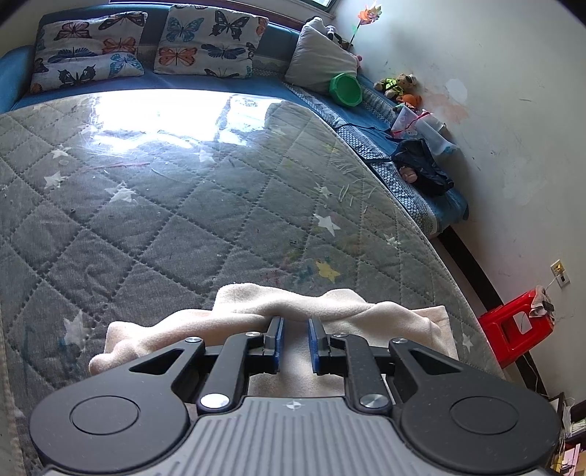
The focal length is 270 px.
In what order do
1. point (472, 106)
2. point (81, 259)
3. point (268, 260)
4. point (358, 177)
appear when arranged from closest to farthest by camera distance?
point (81, 259), point (268, 260), point (358, 177), point (472, 106)

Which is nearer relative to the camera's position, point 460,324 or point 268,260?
point 268,260

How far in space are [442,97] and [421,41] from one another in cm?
54.0

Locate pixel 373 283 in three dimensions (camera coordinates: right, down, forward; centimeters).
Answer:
(7.4, 2.5, 24.9)

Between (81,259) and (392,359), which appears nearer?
(392,359)

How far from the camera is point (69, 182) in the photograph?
167 mm

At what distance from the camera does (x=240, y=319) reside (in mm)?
137

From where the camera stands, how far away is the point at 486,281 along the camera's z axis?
1.613 meters

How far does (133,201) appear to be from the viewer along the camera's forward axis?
0.616 feet

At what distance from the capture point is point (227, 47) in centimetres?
118.2

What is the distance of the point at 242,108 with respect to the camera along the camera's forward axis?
361mm

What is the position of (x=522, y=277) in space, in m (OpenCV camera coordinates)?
(1.563, 0.144, 1.374)

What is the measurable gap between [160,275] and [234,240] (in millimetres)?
66

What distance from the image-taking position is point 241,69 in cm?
130.7

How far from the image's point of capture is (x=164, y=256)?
174 millimetres

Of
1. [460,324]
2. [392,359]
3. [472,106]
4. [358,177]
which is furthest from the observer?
[472,106]

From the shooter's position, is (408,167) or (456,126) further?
(456,126)

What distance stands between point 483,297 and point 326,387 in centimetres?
205.6

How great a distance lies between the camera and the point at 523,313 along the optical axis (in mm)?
1376

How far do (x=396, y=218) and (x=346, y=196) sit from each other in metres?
0.086

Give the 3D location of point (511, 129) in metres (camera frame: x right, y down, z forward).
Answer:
(1.417, -0.835, 1.199)

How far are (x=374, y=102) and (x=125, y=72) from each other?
166.1 cm

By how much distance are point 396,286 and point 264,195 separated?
161mm
